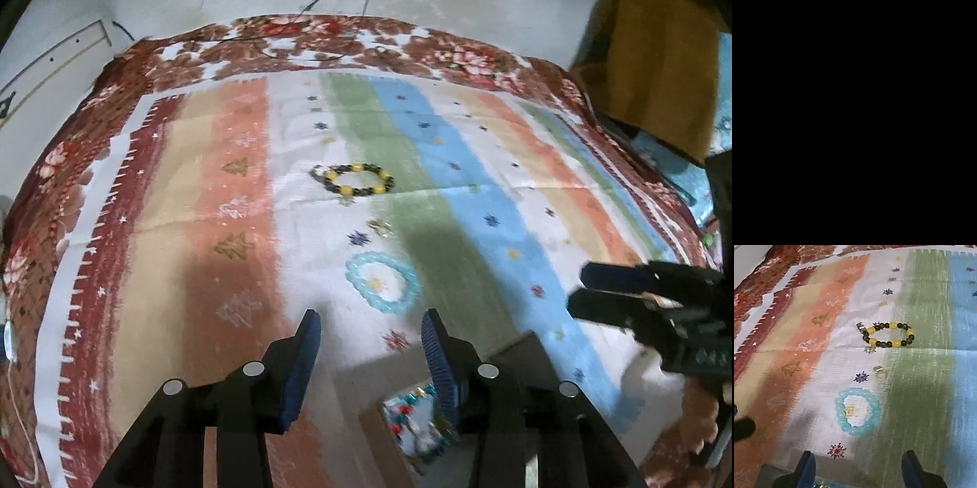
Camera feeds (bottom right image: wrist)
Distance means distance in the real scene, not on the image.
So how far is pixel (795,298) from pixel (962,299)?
about 414 mm
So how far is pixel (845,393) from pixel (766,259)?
about 919 mm
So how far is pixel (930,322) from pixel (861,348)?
about 133 mm
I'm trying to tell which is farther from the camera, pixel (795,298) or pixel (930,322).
pixel (795,298)
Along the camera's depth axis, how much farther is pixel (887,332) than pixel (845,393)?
about 59 mm
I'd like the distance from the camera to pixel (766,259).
about 915 mm
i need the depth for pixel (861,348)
about 372 mm
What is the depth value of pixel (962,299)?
about 389 mm
